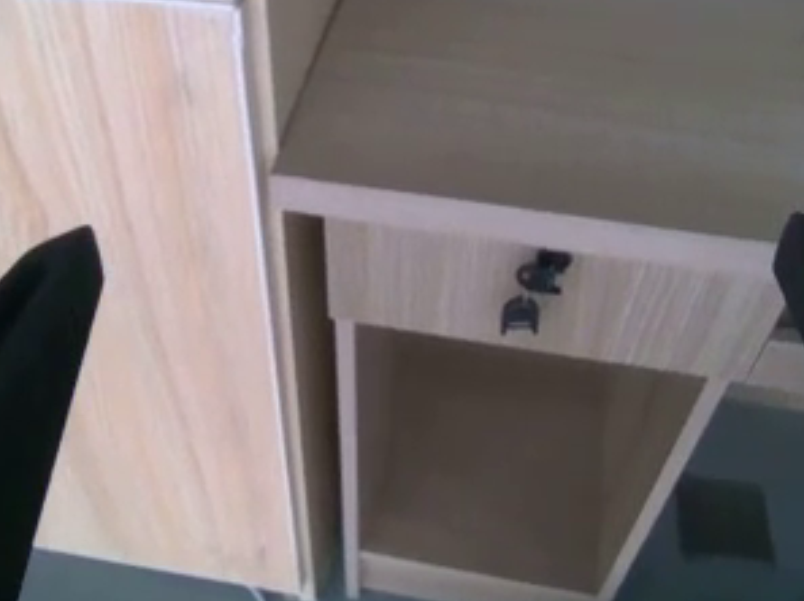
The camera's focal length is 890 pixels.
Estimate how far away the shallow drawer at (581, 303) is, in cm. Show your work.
Actual span ≈ 28.4 cm
Endpoints: (327, 265), (766, 332)
Apparent span = √((766 - 327)² + (332 - 265)²) = 444 px
Distance = focal length · actual span / apparent span = 890 · 28.4 / 444 = 56.9 cm
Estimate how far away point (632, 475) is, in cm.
83.2
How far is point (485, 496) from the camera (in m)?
1.012
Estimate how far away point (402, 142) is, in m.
0.541
